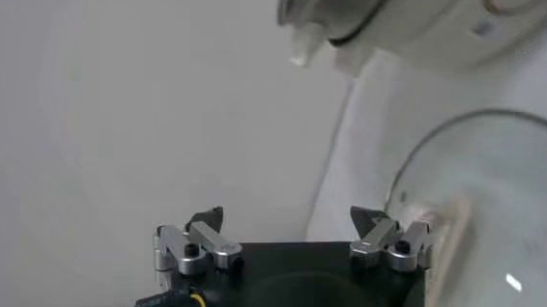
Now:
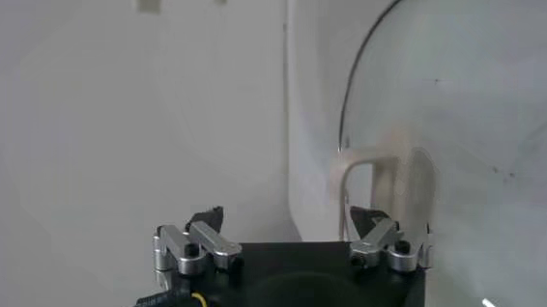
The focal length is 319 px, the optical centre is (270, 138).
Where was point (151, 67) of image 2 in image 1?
[235, 85]
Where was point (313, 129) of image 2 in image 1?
[359, 176]
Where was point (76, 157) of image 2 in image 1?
[147, 139]
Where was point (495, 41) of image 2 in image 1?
[541, 162]
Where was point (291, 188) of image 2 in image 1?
[315, 219]
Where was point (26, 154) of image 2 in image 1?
[108, 124]
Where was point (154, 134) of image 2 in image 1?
[216, 139]
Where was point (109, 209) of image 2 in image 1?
[156, 190]
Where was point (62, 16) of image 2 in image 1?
[182, 26]
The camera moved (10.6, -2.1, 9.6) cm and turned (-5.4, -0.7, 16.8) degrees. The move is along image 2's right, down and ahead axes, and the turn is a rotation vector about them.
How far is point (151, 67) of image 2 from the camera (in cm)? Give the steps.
Match in image 1: (235, 85)
Lens distortion: small
Corrected for the turn = (235, 85) rotated by (5.4, 0.7, -16.8) degrees = (220, 66)
Disparity in x = 220 − 151 = 69 px
Pixels from centre = 220 − 270 = -50 px
Depth = (focal length × move right − pixels from centre × move ahead) / disparity = (319 × 10.6 − (-50) × 9.6) / 69 = (3381.4 − (-480)) / 69 = 3861.4 / 69 = 56.0 cm
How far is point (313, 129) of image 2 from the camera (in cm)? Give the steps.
Match in image 1: (359, 176)
Lens distortion: small
Corrected for the turn = (359, 176) rotated by (5.4, 0.7, -16.8) degrees = (366, 118)
Disparity in x = 366 − 313 = 53 px
Pixels from centre = 366 − 270 = 96 px
Depth = (focal length × move right − pixels from centre × move ahead) / disparity = (319 × 10.6 − 96 × 9.6) / 53 = (3381.4 − 921.6) / 53 = 2459.8 / 53 = 46.4 cm
